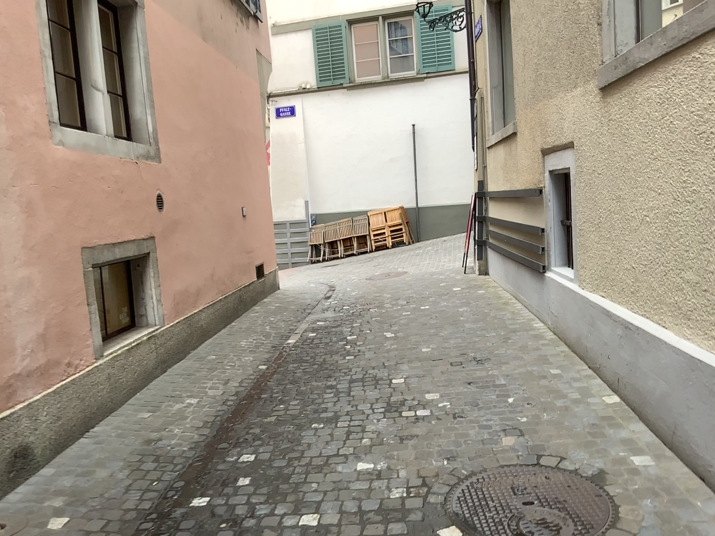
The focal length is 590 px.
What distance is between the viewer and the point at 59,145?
12.5 ft

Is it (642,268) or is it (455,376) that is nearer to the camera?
(642,268)

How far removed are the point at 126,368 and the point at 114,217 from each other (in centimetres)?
114

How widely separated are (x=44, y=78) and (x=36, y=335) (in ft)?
5.12

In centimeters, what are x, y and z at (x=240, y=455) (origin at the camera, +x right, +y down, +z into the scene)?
(-66, 110, 351)

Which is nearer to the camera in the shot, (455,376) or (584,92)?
(584,92)

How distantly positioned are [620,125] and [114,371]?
3.77 metres

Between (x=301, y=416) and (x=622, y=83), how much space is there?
9.50 feet

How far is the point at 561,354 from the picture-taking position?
4.73 meters

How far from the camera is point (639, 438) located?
3.14 meters

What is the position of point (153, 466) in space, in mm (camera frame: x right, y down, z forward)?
(-1146, 1148, 3447)

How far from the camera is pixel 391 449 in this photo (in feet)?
11.1

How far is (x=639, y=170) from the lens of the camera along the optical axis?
3.31 m

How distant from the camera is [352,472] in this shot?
10.3 feet

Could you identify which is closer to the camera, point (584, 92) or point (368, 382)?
point (584, 92)

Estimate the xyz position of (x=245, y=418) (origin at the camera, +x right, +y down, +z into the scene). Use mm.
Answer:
(-729, 1038, 4102)

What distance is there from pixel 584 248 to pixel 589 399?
1.16 metres

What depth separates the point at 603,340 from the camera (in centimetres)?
393

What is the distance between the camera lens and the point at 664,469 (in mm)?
2834

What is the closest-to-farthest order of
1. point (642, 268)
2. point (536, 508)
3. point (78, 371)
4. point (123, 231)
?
point (536, 508) → point (642, 268) → point (78, 371) → point (123, 231)

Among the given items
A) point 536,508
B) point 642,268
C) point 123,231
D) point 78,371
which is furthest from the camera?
point 123,231

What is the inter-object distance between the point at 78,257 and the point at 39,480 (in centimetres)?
139

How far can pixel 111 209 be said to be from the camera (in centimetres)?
438
